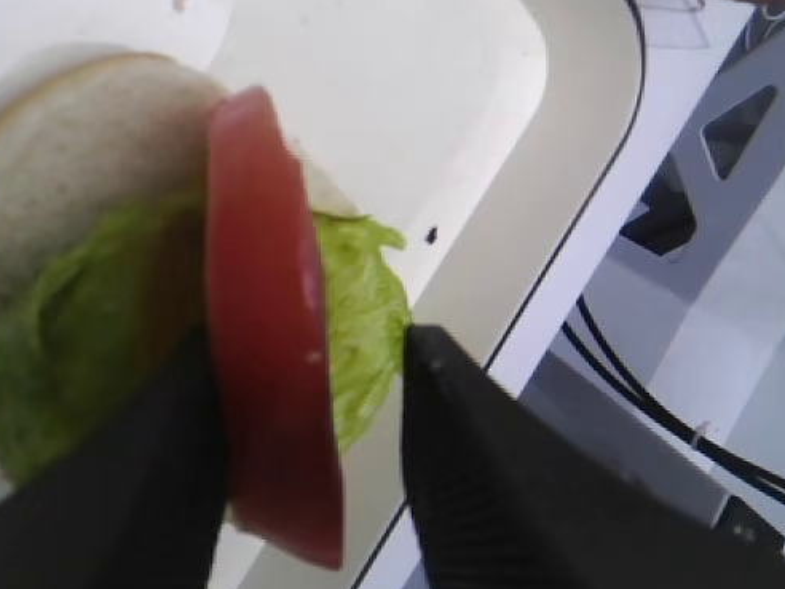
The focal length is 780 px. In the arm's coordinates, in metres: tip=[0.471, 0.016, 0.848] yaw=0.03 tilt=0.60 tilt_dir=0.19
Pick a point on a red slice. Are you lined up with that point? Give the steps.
Red slice: at (265, 272)
Where the gripper would land, going straight down: (163, 269)
Gap right in the picture ≈ -0.016 m (as if seen from straight overhead; perspective puts the point's pixel right of the landing spot)
Gap up in the picture ≈ 0.026 m
Picture right, in the arm's axes = (cos(yaw), sin(yaw)) = (cos(0.03), sin(0.03)) = (1.000, 0.030)
Picture up, in the arm's axes = (-sin(yaw), cos(yaw)) = (-0.030, 1.000)
Move = gap right × picture right + gap up × picture up = -0.016 × (1.000, 0.030) + 0.026 × (-0.030, 1.000) = (-0.017, 0.026) m
Goal = tip + move = (0.471, 0.016) + (-0.017, 0.026) = (0.454, 0.042) m
Distance to move = √((-0.017)² + 0.026²) = 0.031 m
Lined up (within 0.02 m)? 0.031 ≥ 0.02, so no
